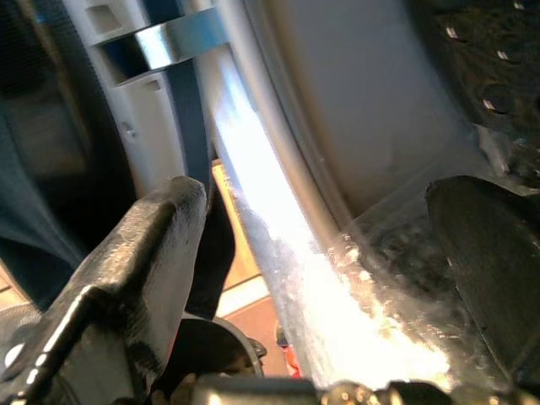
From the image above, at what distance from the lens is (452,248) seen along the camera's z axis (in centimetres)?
8.9

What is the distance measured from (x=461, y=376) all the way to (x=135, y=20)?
0.591 ft

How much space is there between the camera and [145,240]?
0.204 ft

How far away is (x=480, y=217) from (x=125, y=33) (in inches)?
6.21

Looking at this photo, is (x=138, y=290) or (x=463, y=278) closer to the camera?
(x=138, y=290)

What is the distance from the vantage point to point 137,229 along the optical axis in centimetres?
6.5

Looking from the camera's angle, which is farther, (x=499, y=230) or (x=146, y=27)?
(x=146, y=27)

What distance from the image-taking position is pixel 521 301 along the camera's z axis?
0.218 feet

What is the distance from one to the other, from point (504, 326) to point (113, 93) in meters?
0.183

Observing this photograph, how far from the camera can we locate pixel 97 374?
0.182ft

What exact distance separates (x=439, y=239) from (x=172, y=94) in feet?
0.457

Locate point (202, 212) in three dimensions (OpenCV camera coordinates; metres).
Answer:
(-0.019, 0.004, 0.096)

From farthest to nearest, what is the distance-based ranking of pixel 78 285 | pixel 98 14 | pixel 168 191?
pixel 98 14, pixel 168 191, pixel 78 285

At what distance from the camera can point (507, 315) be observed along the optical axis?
70mm

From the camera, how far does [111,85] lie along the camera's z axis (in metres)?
0.170

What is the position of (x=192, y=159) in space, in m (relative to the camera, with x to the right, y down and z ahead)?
(-0.046, -0.023, 0.200)

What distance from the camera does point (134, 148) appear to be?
0.194m

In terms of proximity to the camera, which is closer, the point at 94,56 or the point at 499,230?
the point at 499,230

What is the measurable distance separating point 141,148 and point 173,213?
13.7cm

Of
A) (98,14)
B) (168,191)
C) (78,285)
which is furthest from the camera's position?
(98,14)

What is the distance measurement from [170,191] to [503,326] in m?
0.077

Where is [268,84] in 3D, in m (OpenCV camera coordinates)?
(-0.001, -0.046, 0.139)

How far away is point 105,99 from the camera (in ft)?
0.591
